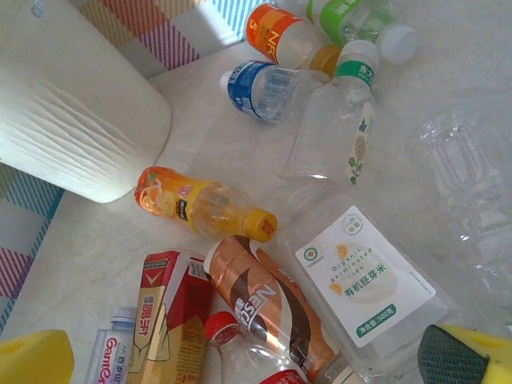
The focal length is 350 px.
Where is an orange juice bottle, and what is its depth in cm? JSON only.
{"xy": [217, 210], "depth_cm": 36.9}
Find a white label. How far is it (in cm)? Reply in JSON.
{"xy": [367, 283], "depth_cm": 23.9}
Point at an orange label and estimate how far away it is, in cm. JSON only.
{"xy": [268, 20], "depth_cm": 42.4}
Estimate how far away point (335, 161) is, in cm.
29.9
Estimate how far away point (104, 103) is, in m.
0.47
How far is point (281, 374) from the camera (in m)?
0.25
